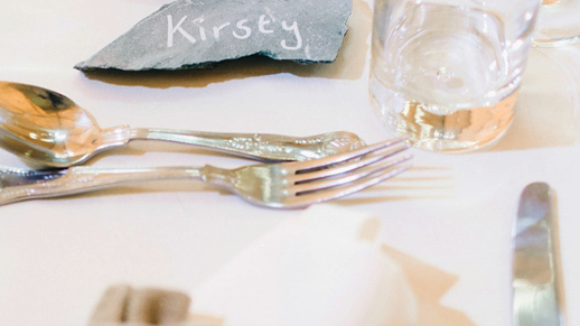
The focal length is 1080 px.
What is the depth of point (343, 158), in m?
0.46
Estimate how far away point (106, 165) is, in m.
0.48
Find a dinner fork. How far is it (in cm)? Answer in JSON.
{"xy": [231, 179], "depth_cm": 46.2}
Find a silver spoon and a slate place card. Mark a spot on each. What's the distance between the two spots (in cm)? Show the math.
Silver spoon: at (80, 133), depth ≈ 47.9 cm
Slate place card: at (233, 29), depth ≈ 51.0 cm
Difference across the image ≈ 8.7 cm
Depth difference = 51.0 − 47.9 = 3.1 cm
Total distance = √(difference across the image² + depth difference²) = √(8.7² + 3.1²) = 9.2 cm
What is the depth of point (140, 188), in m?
0.47
